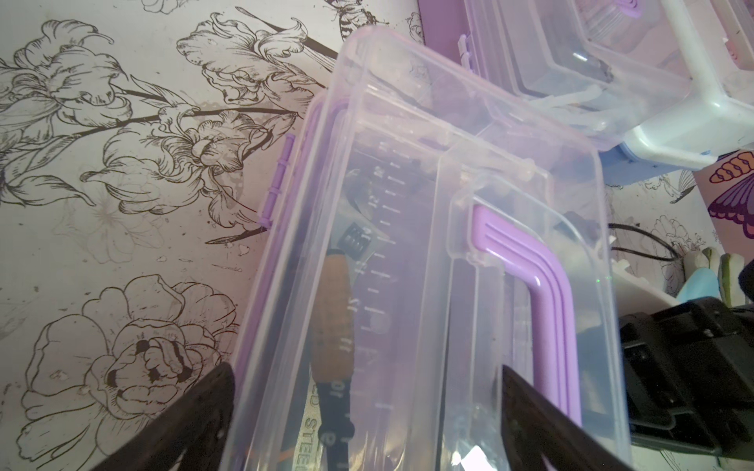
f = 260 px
lateral correction for the lilac handle at 542,285: Right by 7.6 centimeters.
required vertical fingertip shift to the lilac handle at 542,285, wrist frame: Up by 1.8 centimeters.
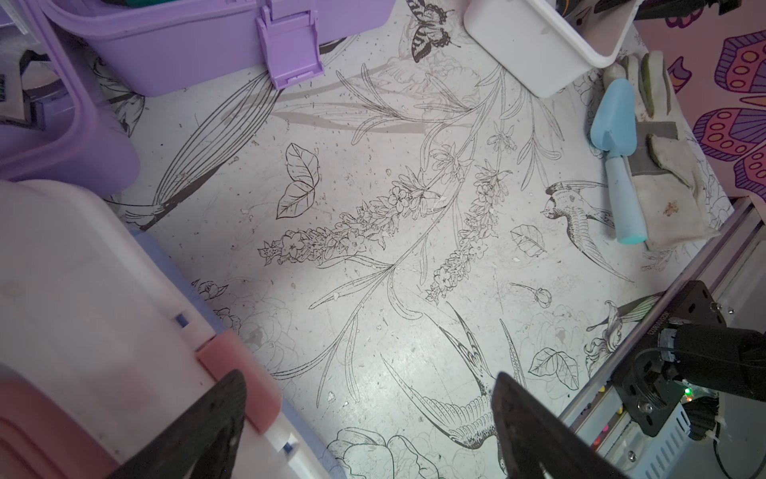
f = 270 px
lateral correction for the open white plastic toolbox at 535,45: Right by 17.6 centimeters.
required vertical fingertip shift to the open white plastic toolbox at 535,45, wrist frame: Up by 12.8 centimeters.
